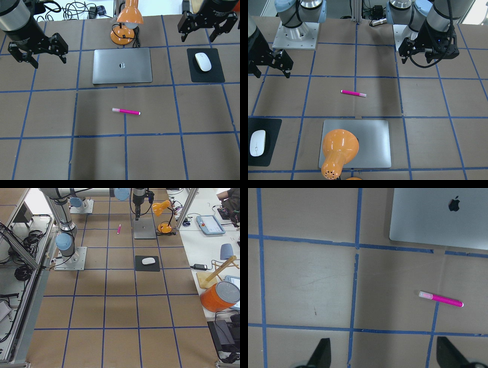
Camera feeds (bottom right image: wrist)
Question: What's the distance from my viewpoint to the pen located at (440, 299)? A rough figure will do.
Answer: around 491 millimeters

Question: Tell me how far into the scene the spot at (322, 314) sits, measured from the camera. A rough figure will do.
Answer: around 487 millimeters

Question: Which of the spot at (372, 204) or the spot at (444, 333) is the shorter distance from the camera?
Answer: the spot at (372, 204)

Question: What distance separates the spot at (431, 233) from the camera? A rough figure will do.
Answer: around 451 millimeters

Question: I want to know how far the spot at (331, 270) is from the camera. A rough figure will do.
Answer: around 464 millimeters

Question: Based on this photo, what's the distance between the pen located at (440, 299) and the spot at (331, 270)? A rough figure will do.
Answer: around 314 millimeters

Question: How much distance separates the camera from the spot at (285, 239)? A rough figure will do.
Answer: around 439 millimeters

